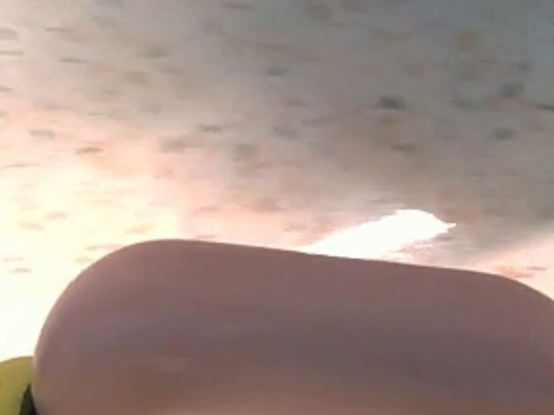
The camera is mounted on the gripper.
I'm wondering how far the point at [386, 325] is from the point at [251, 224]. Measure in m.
0.056
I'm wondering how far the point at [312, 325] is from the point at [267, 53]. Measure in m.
0.051
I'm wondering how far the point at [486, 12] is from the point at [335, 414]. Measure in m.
0.057
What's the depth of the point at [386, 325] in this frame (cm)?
7.7
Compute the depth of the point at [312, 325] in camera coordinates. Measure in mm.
76
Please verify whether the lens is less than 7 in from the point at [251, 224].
yes
